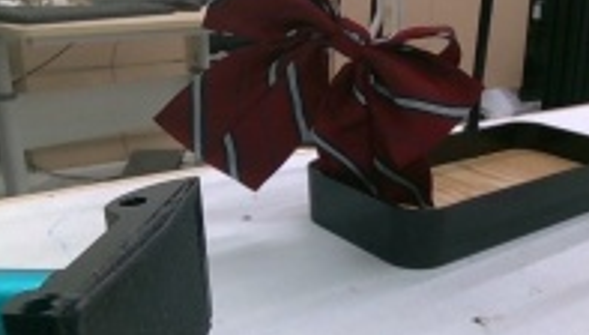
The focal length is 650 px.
Operator: How much further from the camera does pixel 189,100 appear to be than pixel 354,309, in mm? Roughly is fine. Format: JSON
Robot: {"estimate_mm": 52}
Operator: I'd like to know how much farther pixel 408,109 is than pixel 464,330 from where the camera is. Use mm. Roughly is fine. Format: JSON
Robot: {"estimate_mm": 51}
Operator: Please report the distance between the lens and pixel 216,19. Use mm. Roughly is fine. Format: JSON
Robot: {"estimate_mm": 305}
Operator: Check whether the distance from the camera to pixel 4,204 is below 800 millimetres. Format: JSON
Robot: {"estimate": true}
